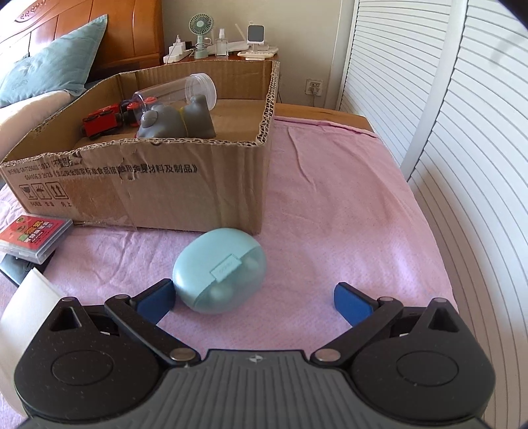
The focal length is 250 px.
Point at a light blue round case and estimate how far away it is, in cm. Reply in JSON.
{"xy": [220, 268], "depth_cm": 13.4}
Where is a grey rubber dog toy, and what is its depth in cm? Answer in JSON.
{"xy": [162, 121], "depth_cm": 17.9}
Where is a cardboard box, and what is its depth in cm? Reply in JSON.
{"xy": [169, 183], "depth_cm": 13.8}
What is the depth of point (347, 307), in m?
0.118
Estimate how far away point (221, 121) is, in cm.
27.0
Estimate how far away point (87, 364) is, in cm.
4.3
